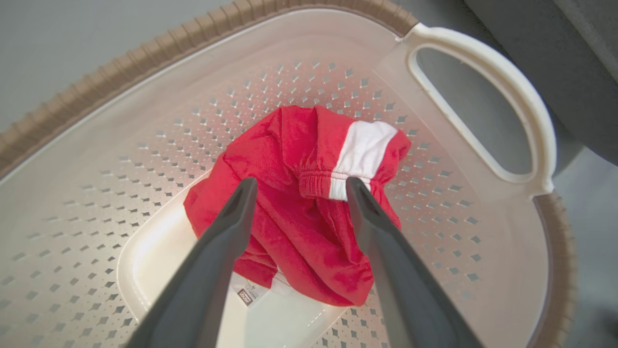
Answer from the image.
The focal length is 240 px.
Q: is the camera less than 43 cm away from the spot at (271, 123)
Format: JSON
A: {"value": true}
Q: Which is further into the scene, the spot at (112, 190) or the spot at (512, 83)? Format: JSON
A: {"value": "spot at (112, 190)"}
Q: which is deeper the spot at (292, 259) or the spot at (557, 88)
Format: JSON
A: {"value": "spot at (557, 88)"}
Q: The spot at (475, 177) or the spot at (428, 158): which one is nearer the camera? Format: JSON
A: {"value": "spot at (475, 177)"}
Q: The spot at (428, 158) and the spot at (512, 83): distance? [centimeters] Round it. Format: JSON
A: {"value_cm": 8}
